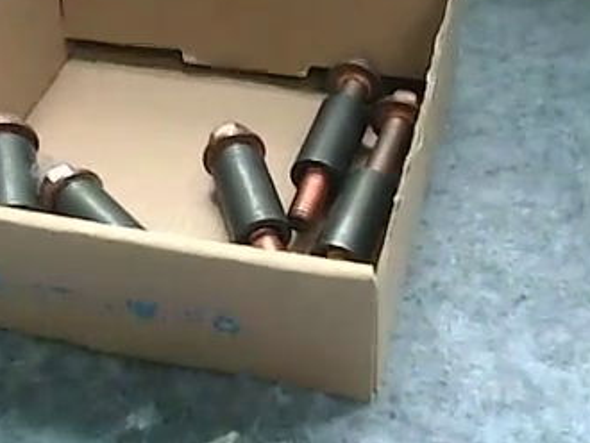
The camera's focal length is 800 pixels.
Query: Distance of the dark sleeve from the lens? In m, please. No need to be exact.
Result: Approximately 0.24 m.
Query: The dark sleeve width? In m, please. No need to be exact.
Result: Looks like 0.02 m.
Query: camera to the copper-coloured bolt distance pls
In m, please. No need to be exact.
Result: 0.26 m from the camera.
